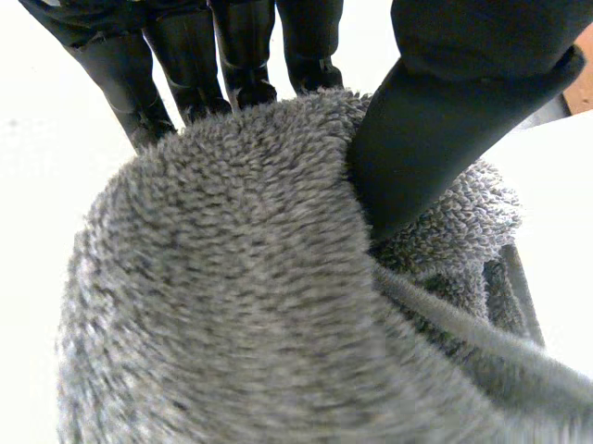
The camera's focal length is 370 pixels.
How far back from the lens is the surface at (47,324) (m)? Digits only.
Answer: 0.536
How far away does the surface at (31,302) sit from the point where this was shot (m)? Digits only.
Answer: 0.528
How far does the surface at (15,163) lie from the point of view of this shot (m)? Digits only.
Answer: 0.531
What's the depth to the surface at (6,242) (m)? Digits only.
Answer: 0.521
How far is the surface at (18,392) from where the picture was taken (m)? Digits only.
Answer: 0.515
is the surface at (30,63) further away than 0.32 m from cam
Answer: yep
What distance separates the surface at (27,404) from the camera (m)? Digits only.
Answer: 0.518
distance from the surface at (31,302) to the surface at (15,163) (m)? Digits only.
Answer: 0.207
